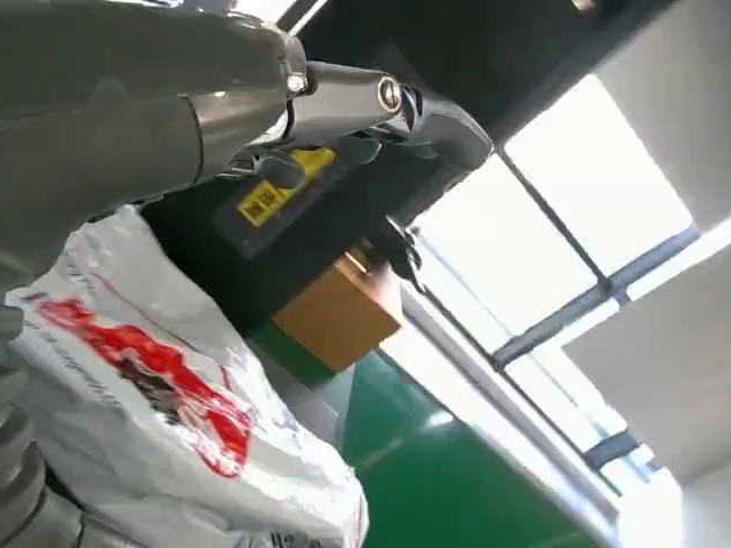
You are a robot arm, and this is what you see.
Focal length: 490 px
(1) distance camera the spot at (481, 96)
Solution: 314 millimetres
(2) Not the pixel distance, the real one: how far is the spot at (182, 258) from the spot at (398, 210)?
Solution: 185 millimetres
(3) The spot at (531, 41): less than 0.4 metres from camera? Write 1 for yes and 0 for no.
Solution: 1
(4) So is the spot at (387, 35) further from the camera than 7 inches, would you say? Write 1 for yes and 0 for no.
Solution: 1
